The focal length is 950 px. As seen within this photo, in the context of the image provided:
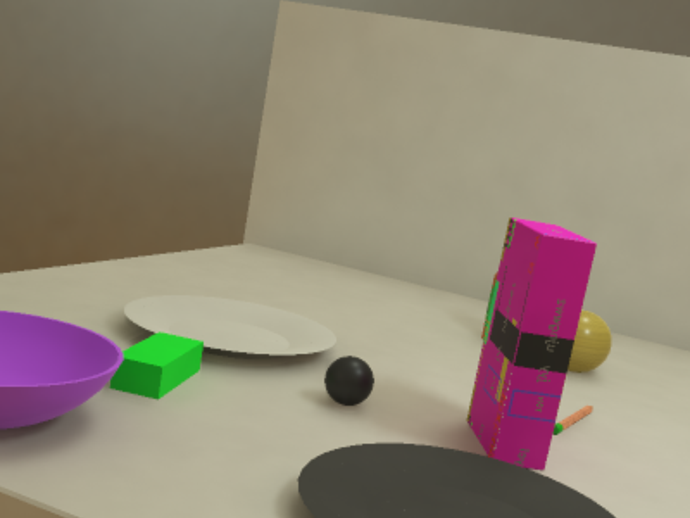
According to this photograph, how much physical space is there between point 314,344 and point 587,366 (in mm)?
303

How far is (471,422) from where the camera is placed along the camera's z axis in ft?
2.49

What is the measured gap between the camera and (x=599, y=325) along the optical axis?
0.99 metres

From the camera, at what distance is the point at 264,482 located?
0.58 m

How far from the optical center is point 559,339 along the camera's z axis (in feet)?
2.21

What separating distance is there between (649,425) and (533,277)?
28.0 centimetres

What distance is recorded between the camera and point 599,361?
992mm

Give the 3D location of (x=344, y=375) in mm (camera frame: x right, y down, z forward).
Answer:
(0, 91, 743)

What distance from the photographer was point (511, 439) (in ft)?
2.24

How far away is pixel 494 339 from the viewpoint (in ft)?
2.41

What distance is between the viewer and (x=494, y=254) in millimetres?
1342

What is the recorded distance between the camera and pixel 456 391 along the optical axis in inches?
33.88

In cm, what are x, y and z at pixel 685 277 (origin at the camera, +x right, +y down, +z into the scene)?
(44.5, 2.4, 124.2)

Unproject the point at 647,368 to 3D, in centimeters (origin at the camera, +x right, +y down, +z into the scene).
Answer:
(35.1, 12.7, 109.7)
